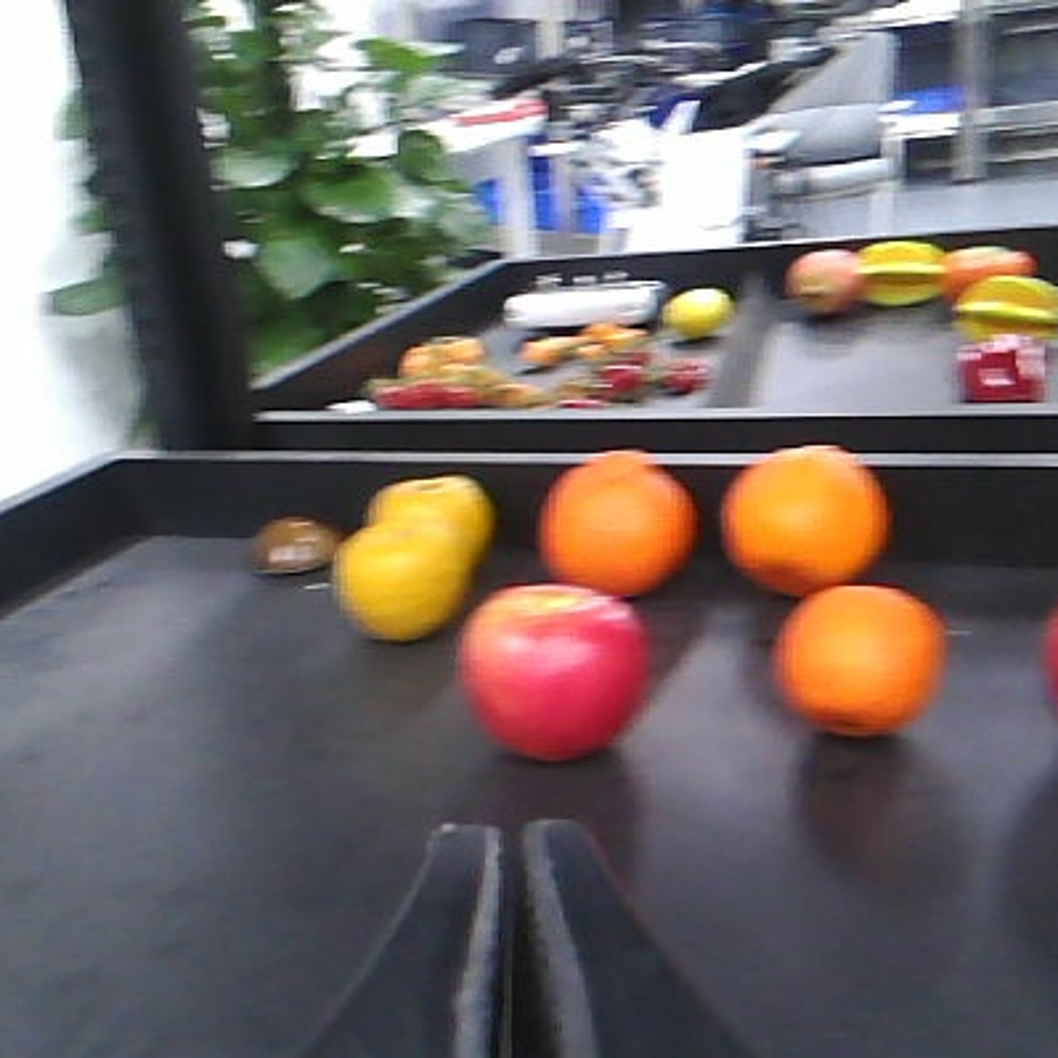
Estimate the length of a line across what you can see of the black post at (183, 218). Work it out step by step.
Physical size ≈ 8.6 cm
Opposite edges: (114, 232), (221, 211)
Apparent size = √((221 − 114)² + (232 − 211)²) = 109 px
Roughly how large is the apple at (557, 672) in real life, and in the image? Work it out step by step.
Physical size ≈ 9.6 cm
Opposite edges: (460, 672), (645, 672)
Apparent size = 645 − 460 = 185 px
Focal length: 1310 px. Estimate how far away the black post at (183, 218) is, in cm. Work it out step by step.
Depth = focal length × physical size ÷ apparent size = 1310 × 8.6 ÷ 109 = 103.4 cm
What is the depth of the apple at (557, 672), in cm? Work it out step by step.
Depth = focal length × physical size ÷ apparent size = 1310 × 9.6 ÷ 185 = 68.0 cm
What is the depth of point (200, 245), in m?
1.069
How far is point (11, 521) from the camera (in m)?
0.998
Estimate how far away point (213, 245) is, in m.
1.076
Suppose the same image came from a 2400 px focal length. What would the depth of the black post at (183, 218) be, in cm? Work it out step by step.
Depth = focal length × physical size ÷ apparent size = 2400 × 8.6 ÷ 109 = 189.4 cm
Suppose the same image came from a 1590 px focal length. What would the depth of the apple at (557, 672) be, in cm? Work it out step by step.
Depth = focal length × physical size ÷ apparent size = 1590 × 9.6 ÷ 185 = 82.5 cm
